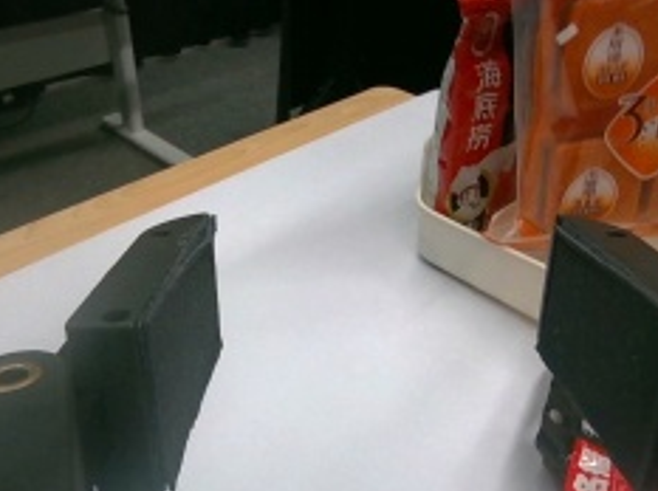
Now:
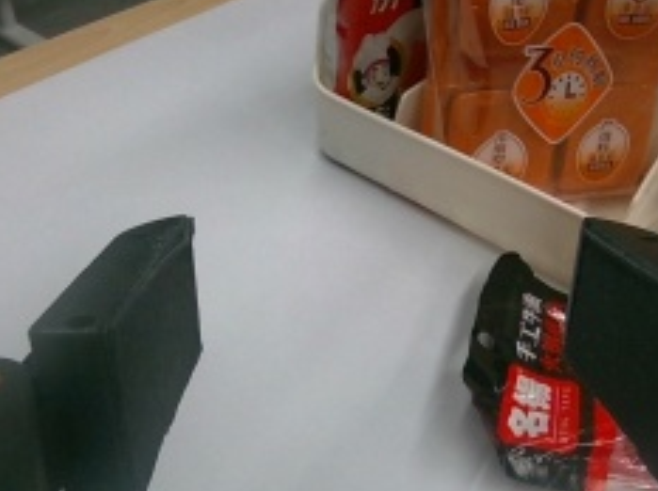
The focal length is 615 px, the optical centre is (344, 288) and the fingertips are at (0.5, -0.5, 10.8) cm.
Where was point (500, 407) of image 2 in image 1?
[567, 472]
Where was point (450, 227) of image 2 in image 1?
[528, 322]
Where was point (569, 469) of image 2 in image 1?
out of view
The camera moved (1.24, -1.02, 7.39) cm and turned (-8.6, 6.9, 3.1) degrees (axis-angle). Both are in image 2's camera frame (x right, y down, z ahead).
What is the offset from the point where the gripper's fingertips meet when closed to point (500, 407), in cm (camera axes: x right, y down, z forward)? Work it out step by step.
Same point in image 1: (567, 472)
Lens distortion: small
Without the rotation = (567, 472) rotated by (8.6, -6.9, -3.1) degrees = (487, 361)
Disparity in y = 361 − 407 = -46 px
Pixels from centre = 361 − 288 = 73 px
Depth = (focal length × move down − pixels from centre × move ahead) / disparity = (615 × (-1.02) − 73 × 7.39) / (-46) = (-627.3 − 539.47) / (-46) = -1166.77 / (-46) = 25.4 cm
Right of the camera = (x − centre x) × depth / focal length = (500 − 344) × 25.4 / 615 = 6.4 cm
Down from the camera = (y − centre y) × depth / focal length = (407 − 288) × 25.4 / 615 = 4.9 cm
Offset = (right, down, depth) − fingertips = (6.4, 4.9, 25.4) − (0.5, -0.5, 10.8) = (5.9, 5.4, 14.6) cm
Between the fingers? no
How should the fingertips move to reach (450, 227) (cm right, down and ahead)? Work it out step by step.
Same point in image 1: (528, 322)
Lens distortion: small
Without the rotation = (528, 322) rotated by (8.6, -6.9, -3.1) degrees = (449, 222)
Disparity in y = 222 − 227 = -5 px, too small to triangulate
Depth ≈ 35.3 cm
Right of the camera = (x − centre x) × depth / focal length = (450 − 344) × 35.3 / 615 = 6.1 cm
Down from the camera = (y − centre y) × depth / focal length = (227 − 288) × 35.3 / 615 = -3.5 cm
Offset = (right, down, depth) − fingertips = (6.1, -3.5, 35.3) − (0.5, -0.5, 10.8) = (5.6, -3.0, 24.5) cm
Between the fingers? no
